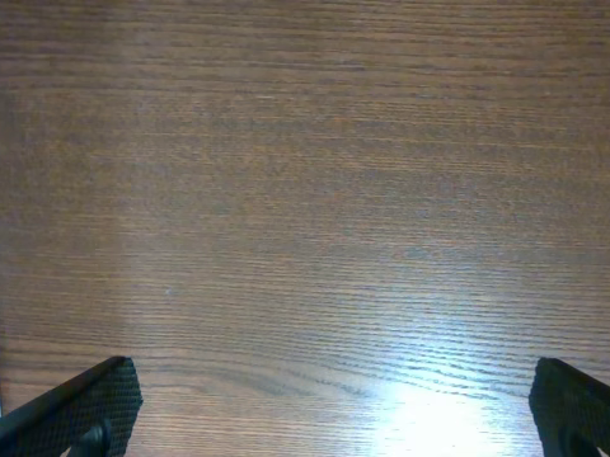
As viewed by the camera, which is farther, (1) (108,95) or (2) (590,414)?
(1) (108,95)

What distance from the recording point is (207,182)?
22.5cm

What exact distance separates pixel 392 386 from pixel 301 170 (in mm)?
138

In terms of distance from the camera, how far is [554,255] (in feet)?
0.72

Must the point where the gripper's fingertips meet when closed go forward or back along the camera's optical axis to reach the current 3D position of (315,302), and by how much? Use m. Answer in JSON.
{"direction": "forward", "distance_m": 0.141}

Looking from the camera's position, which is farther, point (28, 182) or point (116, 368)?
point (28, 182)

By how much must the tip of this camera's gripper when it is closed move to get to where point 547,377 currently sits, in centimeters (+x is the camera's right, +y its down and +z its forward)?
(4.7, -0.2, -0.9)

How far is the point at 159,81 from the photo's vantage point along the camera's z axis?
0.22m

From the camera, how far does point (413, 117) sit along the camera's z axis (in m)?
0.21

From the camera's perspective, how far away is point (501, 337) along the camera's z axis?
0.23 meters

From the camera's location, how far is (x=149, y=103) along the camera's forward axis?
218 millimetres

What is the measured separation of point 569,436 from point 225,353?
0.647 ft

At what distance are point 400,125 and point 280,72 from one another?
0.07m

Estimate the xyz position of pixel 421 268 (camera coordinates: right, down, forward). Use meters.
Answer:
(0.065, 0.022, 0.227)

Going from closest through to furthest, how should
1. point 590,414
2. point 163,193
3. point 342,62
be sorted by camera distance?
point 590,414 < point 342,62 < point 163,193

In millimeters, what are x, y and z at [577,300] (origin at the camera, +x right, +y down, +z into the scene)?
(156, 41, 225)

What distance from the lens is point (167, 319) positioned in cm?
24.3

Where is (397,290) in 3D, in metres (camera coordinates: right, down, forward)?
(0.052, 0.035, 0.231)

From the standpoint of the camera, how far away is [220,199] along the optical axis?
22.6 cm

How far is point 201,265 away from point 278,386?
8.6 cm

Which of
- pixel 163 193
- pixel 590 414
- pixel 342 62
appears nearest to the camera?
pixel 590 414

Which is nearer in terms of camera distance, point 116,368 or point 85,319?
point 116,368

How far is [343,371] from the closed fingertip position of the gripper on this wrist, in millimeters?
157

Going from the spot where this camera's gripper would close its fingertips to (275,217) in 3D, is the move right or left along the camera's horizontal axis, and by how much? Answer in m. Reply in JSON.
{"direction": "left", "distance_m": 0.022}

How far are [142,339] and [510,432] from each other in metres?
0.23

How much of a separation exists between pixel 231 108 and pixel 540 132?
162mm

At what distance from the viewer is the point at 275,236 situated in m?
0.23
